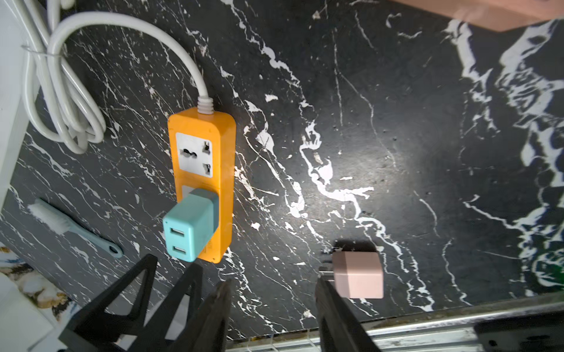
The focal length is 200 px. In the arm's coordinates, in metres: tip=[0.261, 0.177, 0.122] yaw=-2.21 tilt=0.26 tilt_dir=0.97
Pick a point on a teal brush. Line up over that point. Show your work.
Teal brush: at (50, 215)
Where the gripper would land: (305, 180)
Gap right in the picture ≈ -0.399 m
Gap up in the picture ≈ -0.108 m
Picture right, in the arm's axes = (cos(yaw), sin(yaw)) = (cos(-2.21), sin(-2.21)) = (-0.597, -0.803)
Picture up, in the arm's axes = (-sin(yaw), cos(yaw)) = (0.803, -0.597)
Move = gap right × picture right + gap up × picture up = -0.399 × (-0.597, -0.803) + (-0.108) × (0.803, -0.597) = (0.151, 0.385) m
Target = tip + move = (0.261, 0.177) + (0.151, 0.385) = (0.412, 0.562) m
Length of the move = √(0.151² + 0.385²) = 0.414 m
Lined up to begin with (within 0.02 m)? 0.414 ≥ 0.02, so no
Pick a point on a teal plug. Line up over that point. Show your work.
Teal plug: at (191, 221)
Where the gripper would land: (305, 180)
Gap right in the picture ≈ -0.076 m
Gap up in the picture ≈ -0.007 m
Picture right, in the arm's axes = (cos(yaw), sin(yaw)) = (cos(-2.21), sin(-2.21)) = (-0.597, -0.803)
Picture up, in the arm's axes = (-sin(yaw), cos(yaw)) = (0.803, -0.597)
Move = gap right × picture right + gap up × picture up = -0.076 × (-0.597, -0.803) + (-0.007) × (0.803, -0.597) = (0.040, 0.065) m
Target = tip + move = (0.261, 0.177) + (0.040, 0.065) = (0.301, 0.242) m
Length of the move = √(0.040² + 0.065²) = 0.076 m
Lined up to begin with (within 0.02 m)? 0.076 ≥ 0.02, so no
